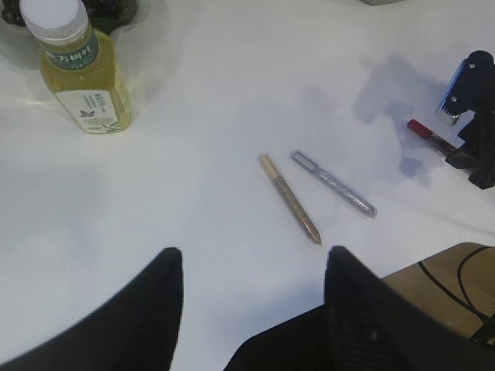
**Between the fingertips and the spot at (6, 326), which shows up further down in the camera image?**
The spot at (6, 326).

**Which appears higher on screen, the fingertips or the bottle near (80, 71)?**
The bottle near (80, 71).

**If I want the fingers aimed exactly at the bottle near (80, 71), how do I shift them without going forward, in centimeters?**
13.9 cm left and 3.8 cm up.

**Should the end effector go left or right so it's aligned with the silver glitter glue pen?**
Right.

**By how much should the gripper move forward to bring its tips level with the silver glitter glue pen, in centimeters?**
33.8 cm.

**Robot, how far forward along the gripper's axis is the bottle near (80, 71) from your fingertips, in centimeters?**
21.6 cm.

